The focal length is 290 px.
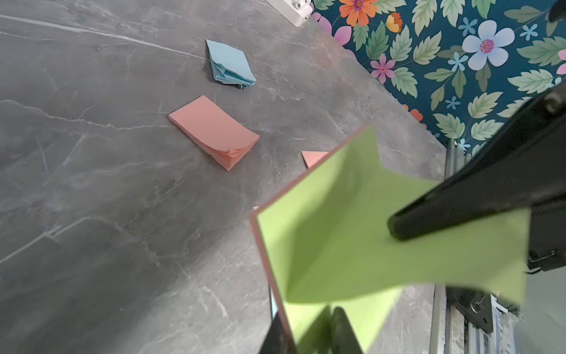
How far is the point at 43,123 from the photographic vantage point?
23.7 centimetres

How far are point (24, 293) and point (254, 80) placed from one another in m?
0.279

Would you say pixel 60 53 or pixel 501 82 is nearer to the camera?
pixel 60 53

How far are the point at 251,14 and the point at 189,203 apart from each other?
14.01 inches

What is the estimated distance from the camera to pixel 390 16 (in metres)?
0.589

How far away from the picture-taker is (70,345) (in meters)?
0.183

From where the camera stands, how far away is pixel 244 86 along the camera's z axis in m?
0.370

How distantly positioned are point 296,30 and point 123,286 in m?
0.479

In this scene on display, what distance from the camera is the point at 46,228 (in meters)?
0.205

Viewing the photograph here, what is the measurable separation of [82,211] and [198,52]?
22.4 centimetres

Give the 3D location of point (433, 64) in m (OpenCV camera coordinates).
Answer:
(0.338, -0.236, 0.596)

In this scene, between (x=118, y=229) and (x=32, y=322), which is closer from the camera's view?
(x=32, y=322)

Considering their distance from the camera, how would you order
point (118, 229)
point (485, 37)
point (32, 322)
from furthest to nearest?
point (485, 37)
point (118, 229)
point (32, 322)

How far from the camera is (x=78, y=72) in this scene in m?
0.273

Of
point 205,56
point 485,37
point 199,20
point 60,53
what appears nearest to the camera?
point 60,53

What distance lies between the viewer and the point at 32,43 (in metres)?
0.267

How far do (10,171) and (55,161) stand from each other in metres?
0.023

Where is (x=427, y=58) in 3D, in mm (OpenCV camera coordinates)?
(324, -249, 595)

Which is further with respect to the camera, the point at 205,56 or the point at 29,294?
the point at 205,56

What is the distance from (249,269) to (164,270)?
0.214 feet

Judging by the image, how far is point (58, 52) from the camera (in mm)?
275

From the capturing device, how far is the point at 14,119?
22.9 centimetres

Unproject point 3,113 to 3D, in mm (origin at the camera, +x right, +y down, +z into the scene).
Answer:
(-198, -44, 228)
